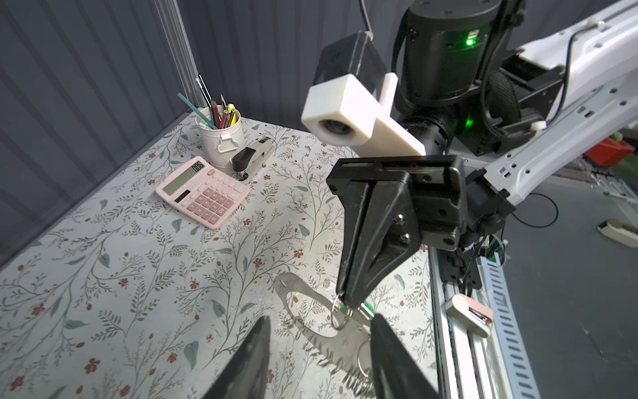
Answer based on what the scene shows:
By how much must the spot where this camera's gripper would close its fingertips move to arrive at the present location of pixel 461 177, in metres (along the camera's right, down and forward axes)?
(0.092, -0.064, 0.050)

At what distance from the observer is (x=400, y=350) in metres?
0.07

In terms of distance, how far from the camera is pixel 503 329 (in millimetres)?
369

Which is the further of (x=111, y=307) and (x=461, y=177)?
(x=111, y=307)

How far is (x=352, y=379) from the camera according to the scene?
12.35 inches

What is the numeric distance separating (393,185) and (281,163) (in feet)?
1.50

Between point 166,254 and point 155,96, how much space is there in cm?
44.1

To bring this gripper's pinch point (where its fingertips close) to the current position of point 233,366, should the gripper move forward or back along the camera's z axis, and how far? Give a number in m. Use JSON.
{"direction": "back", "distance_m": 0.027}

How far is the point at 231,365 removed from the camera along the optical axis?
0.222 ft

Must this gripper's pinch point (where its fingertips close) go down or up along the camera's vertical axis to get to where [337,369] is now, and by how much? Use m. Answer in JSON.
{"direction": "down", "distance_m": 0.176}

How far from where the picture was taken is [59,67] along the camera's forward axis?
0.41 meters

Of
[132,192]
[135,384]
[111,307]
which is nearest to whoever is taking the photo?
[135,384]

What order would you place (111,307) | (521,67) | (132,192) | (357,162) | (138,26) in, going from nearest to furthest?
(357,162) < (521,67) < (111,307) < (132,192) < (138,26)

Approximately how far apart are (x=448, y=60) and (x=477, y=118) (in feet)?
0.24

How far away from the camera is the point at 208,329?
338 millimetres

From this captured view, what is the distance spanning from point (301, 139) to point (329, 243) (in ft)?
1.07

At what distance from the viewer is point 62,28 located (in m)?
0.40

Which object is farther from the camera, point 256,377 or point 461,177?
point 461,177

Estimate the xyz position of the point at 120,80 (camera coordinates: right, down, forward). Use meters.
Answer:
(-0.454, -0.252, 0.509)

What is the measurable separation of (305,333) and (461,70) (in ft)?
1.17

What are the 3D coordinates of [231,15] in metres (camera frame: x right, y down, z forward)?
(-0.220, -0.430, 0.560)

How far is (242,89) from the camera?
689 millimetres

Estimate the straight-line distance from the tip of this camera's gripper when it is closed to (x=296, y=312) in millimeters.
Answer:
295

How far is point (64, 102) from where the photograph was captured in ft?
1.39

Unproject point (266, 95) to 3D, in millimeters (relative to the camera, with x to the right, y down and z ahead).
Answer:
(-161, -297, 687)

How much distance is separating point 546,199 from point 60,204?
110.8cm

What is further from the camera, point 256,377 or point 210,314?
point 210,314
